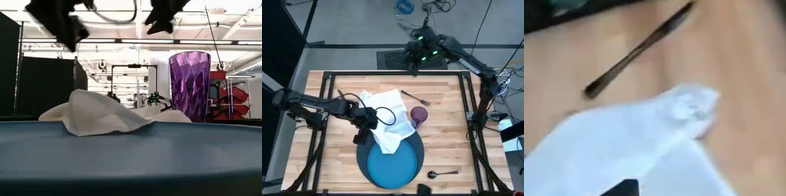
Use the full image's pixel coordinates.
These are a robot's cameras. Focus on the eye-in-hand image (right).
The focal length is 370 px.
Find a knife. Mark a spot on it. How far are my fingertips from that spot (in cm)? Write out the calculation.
Where the fingertips would meet: pixel (718, 191), depth ≈ 10.9 cm
Knife: pixel (642, 47), depth ≈ 55.1 cm
Ahead = object depth − fingertip depth = 55.1 − 10.9 = 44.2 cm
Right of the fingertips ≈ -7.0 cm
Down from the fingertips ≈ -13.9 cm
Straight-line distance = √(ahead² + right² + down²) = √(44.2² + (-7.0)² + (-13.9)²) = 46.9 cm
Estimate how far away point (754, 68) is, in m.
0.51
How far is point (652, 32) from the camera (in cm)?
56.4
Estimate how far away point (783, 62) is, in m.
0.50
